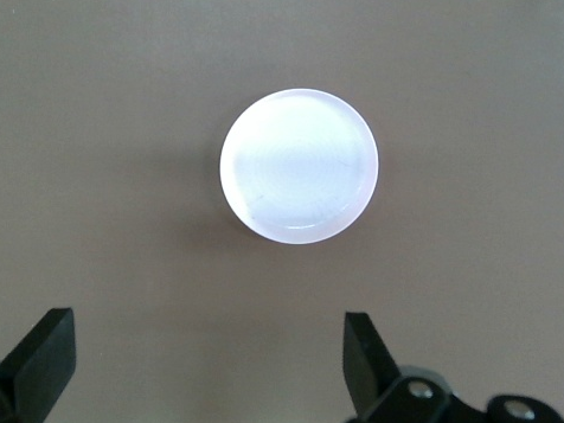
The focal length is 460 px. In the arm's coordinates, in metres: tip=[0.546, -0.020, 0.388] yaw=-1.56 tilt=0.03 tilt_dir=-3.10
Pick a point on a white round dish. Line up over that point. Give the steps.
White round dish: pixel (300, 151)
Spot straight below the gripper: (231, 160)
Error right in the picture ≈ 0.082 m
Error up in the picture ≈ 0.010 m
Picture right, in the arm's axes = (cos(yaw), sin(yaw)) = (cos(-1.56), sin(-1.56)) = (0.011, -1.000)
Picture up, in the arm's axes = (-sin(yaw), cos(yaw)) = (1.000, 0.011)
Move = error right × picture right + error up × picture up = 0.082 × (0.011, -1.000) + 0.010 × (1.000, 0.011) = (0.011, -0.082) m
New position = tip + move = (0.546, -0.020) + (0.011, -0.082) = (0.557, -0.102) m
Distance to move = √(0.011² + (-0.082)²) = 0.083 m
Lined up already (within 0.02 m)? 0.083 ≥ 0.02, so no
